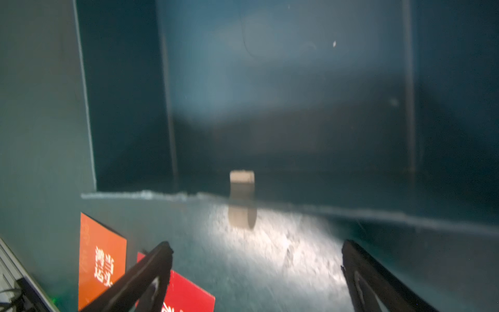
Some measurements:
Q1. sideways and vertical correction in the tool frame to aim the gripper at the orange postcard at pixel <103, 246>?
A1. To center the orange postcard at pixel <103, 246> on the tool axis, the gripper moves 19 cm to the left and 11 cm down.

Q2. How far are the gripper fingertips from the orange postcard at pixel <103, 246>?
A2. The Euclidean distance from the gripper fingertips to the orange postcard at pixel <103, 246> is 24 cm.

